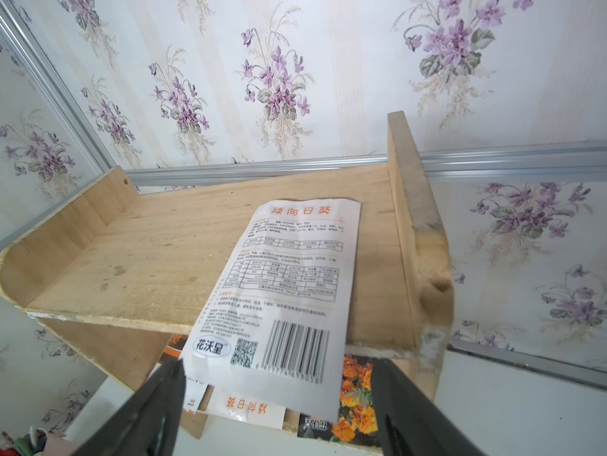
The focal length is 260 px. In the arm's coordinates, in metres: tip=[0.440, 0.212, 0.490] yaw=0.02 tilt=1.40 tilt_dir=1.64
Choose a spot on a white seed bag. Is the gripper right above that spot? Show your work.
White seed bag: pixel (291, 284)
Where the gripper would land: (303, 429)
Gap right in the image ≈ -0.001 m
Gap up in the image ≈ 0.086 m
Image right, in the arm's axes = (cos(yaw), sin(yaw)) = (cos(0.02), sin(0.02)) = (1.000, 0.020)
Image up, in the arm's axes = (-sin(yaw), cos(yaw)) = (-0.020, 1.000)
Move = gap right · image right + gap up · image up = -0.001 · (1.000, 0.020) + 0.086 · (-0.020, 1.000) = (-0.003, 0.086) m
Target = tip + move = (0.440, 0.212) + (-0.003, 0.086) = (0.437, 0.298) m
Distance to move = √((-0.003)² + 0.086²) = 0.086 m
Lined up (within 0.02 m)? 0.086 ≥ 0.02, so no
